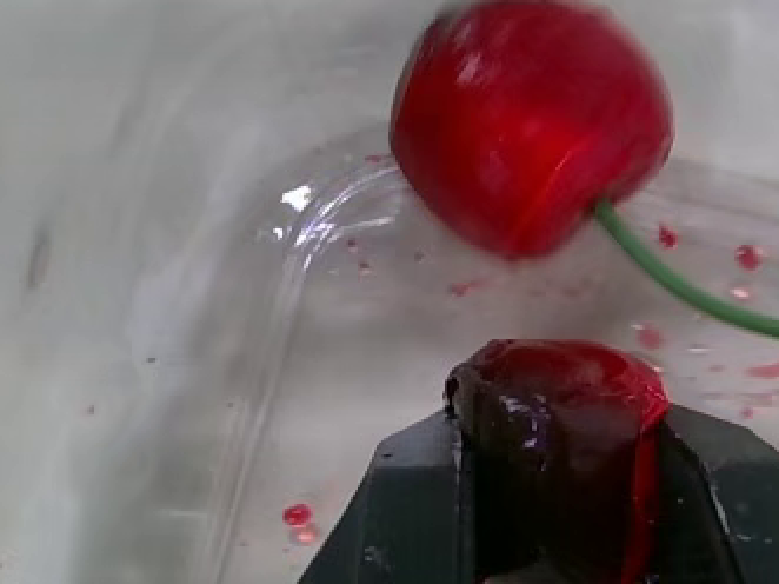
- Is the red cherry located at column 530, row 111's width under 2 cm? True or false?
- False.
